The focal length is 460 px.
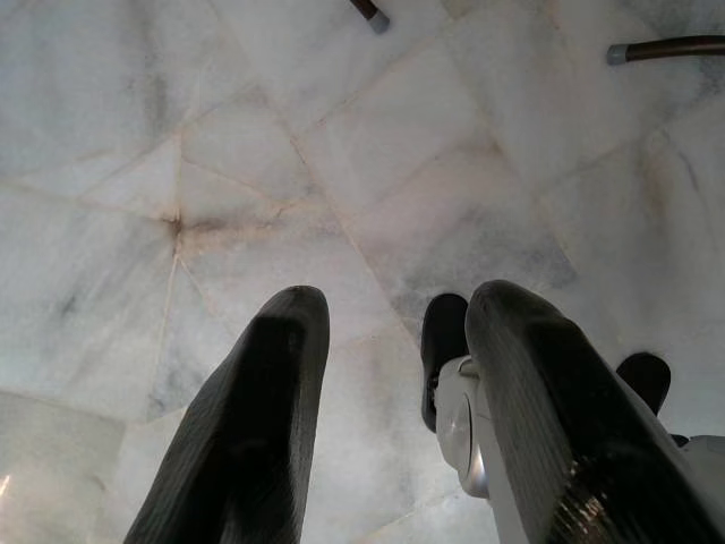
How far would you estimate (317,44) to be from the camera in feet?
2.21

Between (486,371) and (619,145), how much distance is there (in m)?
0.67

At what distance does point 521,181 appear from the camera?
0.65m

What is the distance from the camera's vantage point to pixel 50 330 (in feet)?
2.32

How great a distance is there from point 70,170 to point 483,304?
79.0cm

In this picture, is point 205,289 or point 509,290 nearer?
point 509,290

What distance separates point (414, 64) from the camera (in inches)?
26.08

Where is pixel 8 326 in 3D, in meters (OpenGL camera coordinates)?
(-0.556, -0.087, -0.714)

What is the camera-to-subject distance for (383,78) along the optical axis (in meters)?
0.67

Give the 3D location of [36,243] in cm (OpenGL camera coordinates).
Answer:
(-50.9, 4.3, -70.9)

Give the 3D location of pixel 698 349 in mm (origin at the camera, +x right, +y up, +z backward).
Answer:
(463, -109, -641)

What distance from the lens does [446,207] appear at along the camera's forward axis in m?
0.66

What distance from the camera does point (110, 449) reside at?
69.9cm

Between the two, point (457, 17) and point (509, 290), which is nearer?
point (509, 290)

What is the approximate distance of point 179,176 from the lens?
69.0 centimetres

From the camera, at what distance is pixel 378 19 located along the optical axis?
2.155 feet

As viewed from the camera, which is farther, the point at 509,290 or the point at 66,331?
the point at 66,331

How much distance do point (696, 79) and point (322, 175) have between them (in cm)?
53.9

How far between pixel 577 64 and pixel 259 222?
506mm

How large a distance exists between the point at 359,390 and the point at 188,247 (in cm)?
33.0

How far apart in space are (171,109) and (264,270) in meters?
0.28
